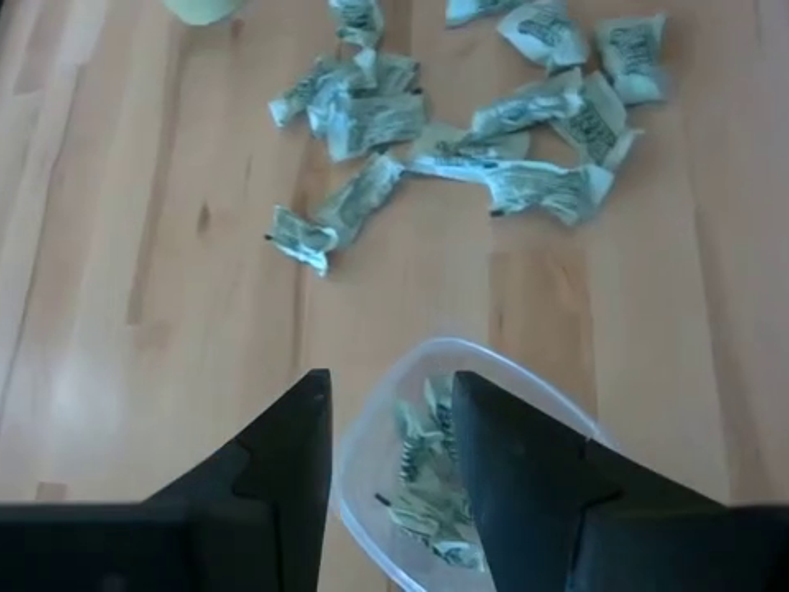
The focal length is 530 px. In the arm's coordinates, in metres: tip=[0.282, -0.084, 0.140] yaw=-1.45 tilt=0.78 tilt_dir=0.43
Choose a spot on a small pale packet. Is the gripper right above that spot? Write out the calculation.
Small pale packet: at (627, 35)
Spot straight below the gripper: (464, 458)
Gap right in the picture ≈ 0.097 m
Gap up in the picture ≈ 0.189 m
Picture right, in the arm's axes = (cos(yaw), sin(yaw)) = (cos(-1.45), sin(-1.45)) = (0.121, -0.993)
Picture up, in the arm's axes = (-sin(yaw), cos(yaw)) = (0.993, 0.121)
Move = gap right × picture right + gap up × picture up = 0.097 × (0.121, -0.993) + 0.189 × (0.993, 0.121) = (0.199, -0.073) m
Goal = tip + move = (0.282, -0.084) + (0.199, -0.073) = (0.481, -0.157) m
Distance to move = √(0.199² + (-0.073)²) = 0.212 m
Lined up (within 0.02 m)? 0.212 ≥ 0.02, so no
